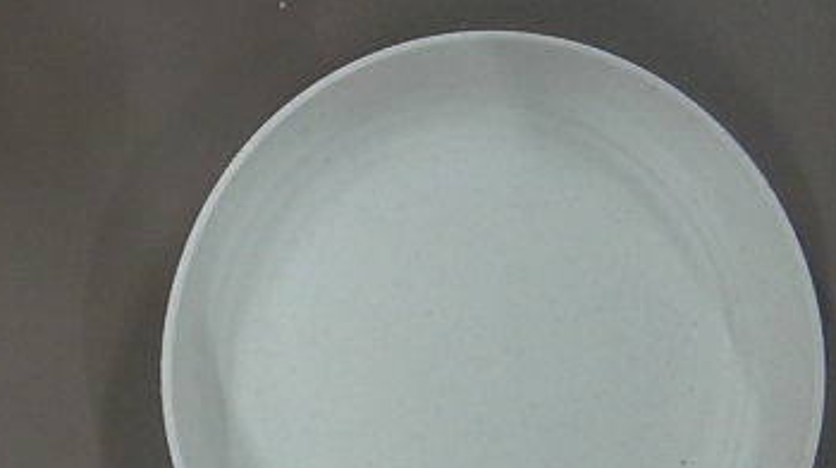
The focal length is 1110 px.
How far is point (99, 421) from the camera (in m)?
0.348
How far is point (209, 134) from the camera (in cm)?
35.9
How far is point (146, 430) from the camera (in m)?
0.349
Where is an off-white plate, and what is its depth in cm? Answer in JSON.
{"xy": [493, 356], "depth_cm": 35.4}
